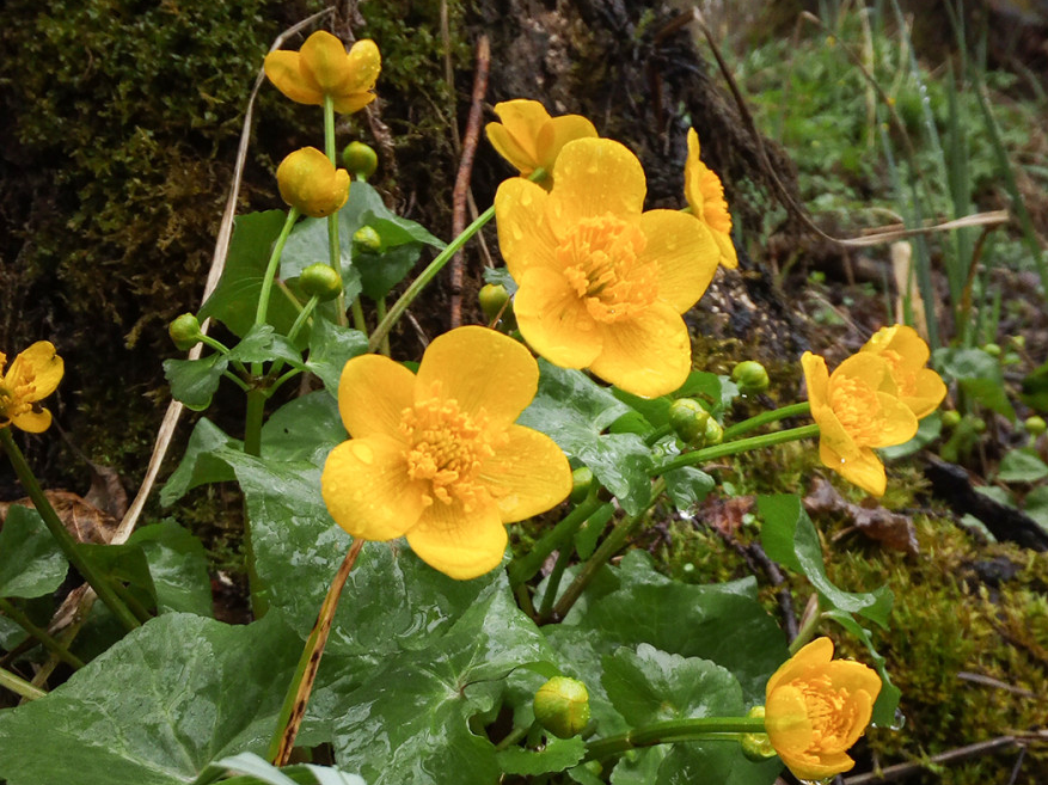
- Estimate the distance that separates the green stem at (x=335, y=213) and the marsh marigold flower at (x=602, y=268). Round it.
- 0.05 m
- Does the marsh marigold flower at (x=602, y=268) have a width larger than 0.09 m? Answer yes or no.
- no
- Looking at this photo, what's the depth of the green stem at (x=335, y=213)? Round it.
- 0.19 m
